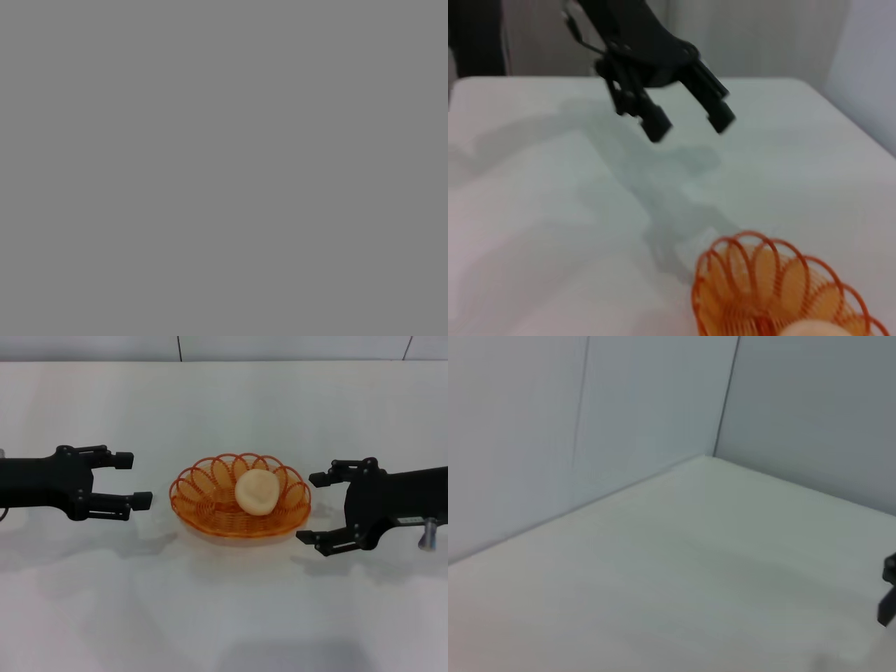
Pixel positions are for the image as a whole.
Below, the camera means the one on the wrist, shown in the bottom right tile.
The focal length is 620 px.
- farther of the spot at pixel [779, 384] and the spot at pixel [734, 562]: The spot at pixel [779, 384].
- more distant of the spot at pixel [450, 408] / the spot at pixel [786, 364]: The spot at pixel [786, 364].
- the spot at pixel [845, 612] depth from viewpoint: 610 millimeters.
- Euclidean distance the spot at pixel [734, 562] to the spot at pixel [632, 633]: 190 millimeters.
- depth reading for the spot at pixel [803, 563]: 696 millimeters.
- the spot at pixel [632, 633] z-depth: 510 millimeters.
- 3D distance between the spot at pixel [803, 563] and the spot at pixel [845, 612]: 98 millimeters.
